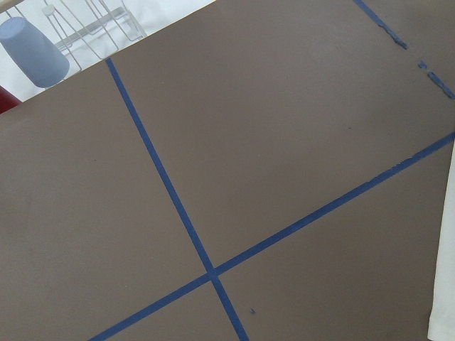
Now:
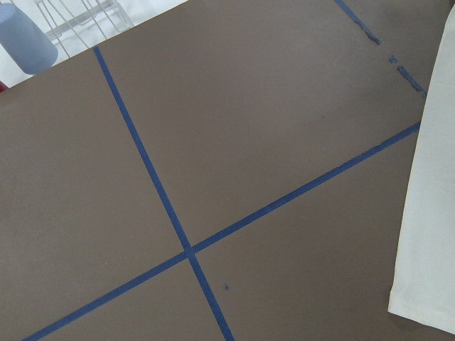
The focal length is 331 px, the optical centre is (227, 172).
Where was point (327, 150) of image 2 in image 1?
[355, 164]
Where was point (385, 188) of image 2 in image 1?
[420, 204]
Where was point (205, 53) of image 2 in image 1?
[222, 62]
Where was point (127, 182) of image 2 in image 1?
[145, 200]
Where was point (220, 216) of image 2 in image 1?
[243, 235]
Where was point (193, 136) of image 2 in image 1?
[213, 150]
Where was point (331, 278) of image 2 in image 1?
[365, 302]
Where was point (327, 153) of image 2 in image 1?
[355, 167]
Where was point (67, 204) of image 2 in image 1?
[84, 223]
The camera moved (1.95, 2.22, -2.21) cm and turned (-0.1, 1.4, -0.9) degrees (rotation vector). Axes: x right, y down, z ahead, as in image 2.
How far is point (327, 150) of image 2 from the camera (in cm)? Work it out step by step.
Match in image 1: (355, 164)
Lens distortion: small
Without the rotation = (355, 164) rotated by (0.1, -1.4, 0.9) degrees = (346, 165)
Disparity in x = 346 - 327 = 19 px
Pixels from centre = 346 - 227 = 119 px
Depth = (focal length * move right - pixels from centre * move ahead) / disparity = (331 * 1.95 - 119 * (-2.21)) / 19 = (645.45 - (-262.99)) / 19 = 908.44 / 19 = 47.8 cm
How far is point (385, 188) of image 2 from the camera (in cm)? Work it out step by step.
Match in image 1: (420, 204)
Lens distortion: small
Without the rotation = (420, 204) rotated by (0.1, -1.4, 0.9) degrees = (409, 206)
Disparity in x = 409 - 385 = 24 px
Pixels from centre = 409 - 227 = 182 px
Depth = (focal length * move right - pixels from centre * move ahead) / disparity = (331 * 1.95 - 182 * (-2.21)) / 24 = (645.45 - (-402.22)) / 24 = 1047.67 / 24 = 43.7 cm
